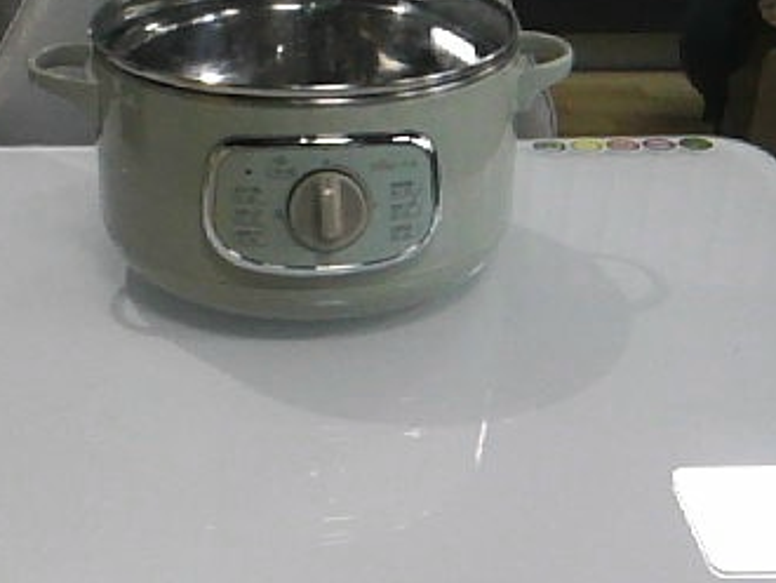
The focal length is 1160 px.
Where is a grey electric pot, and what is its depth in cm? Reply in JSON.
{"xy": [304, 114], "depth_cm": 56.3}
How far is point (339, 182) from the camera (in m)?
0.573
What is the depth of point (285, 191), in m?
0.575
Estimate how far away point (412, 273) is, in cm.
61.8
